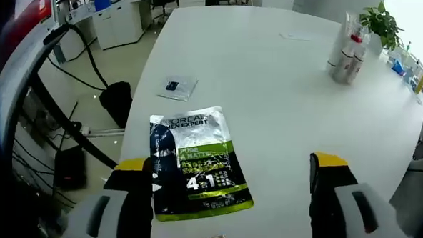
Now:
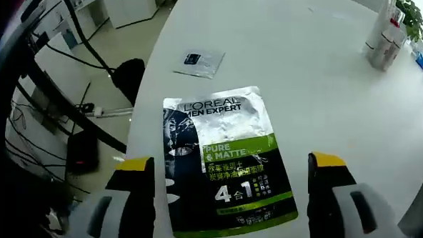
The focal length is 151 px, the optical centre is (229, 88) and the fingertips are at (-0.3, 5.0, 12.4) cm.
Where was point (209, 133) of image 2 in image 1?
[183, 140]
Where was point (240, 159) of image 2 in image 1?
[205, 158]
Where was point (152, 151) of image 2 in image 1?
[141, 154]
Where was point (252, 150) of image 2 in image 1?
[214, 152]
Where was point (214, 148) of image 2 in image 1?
[186, 150]
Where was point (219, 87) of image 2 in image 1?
[191, 107]
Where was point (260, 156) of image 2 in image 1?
[220, 156]
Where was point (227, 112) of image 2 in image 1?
[197, 125]
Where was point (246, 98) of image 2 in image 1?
[212, 115]
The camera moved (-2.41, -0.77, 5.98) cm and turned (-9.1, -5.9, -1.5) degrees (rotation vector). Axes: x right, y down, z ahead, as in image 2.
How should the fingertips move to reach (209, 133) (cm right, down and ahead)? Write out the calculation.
Same point in image 1: (183, 140)
Lens distortion: too large to triangulate
Depth by eye ≈ 15.3 cm
Right of the camera = (x - centre x) × depth / focal length = (209 - 229) × 15.3 / 151 = -2.0 cm
Down from the camera = (y - centre y) × depth / focal length = (133 - 88) × 15.3 / 151 = 4.6 cm
From the fingertips = (right, down, depth) - fingertips = (-2.0, 4.6, 15.3) - (-0.3, 5.0, 12.4) = (-1.7, -0.4, 2.9) cm
Between the fingers? no
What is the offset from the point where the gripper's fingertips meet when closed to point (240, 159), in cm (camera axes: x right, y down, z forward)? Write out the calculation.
Same point in image 1: (205, 158)
Lens distortion: small
Corrected for the turn = (205, 158) rotated by (9.1, 5.9, 1.5) degrees = (220, 130)
Shift in y = 130 - 159 = -29 px
Pixels from centre = 130 - 88 = 42 px
Depth = (focal length × move down - pixels from centre × move ahead) / shift = (151 × (-0.77) - 42 × 5.98) / (-29) = (-116.27 - 251.16) / (-29) = -367.43 / (-29) = 12.7 cm
Right of the camera ≈ 1.0 cm
Down from the camera ≈ 6.5 cm
From the fingertips = (right, down, depth) - fingertips = (1.0, 6.5, 12.7) - (-0.3, 5.0, 12.4) = (1.3, 1.5, 0.3) cm
Between the fingers? maybe
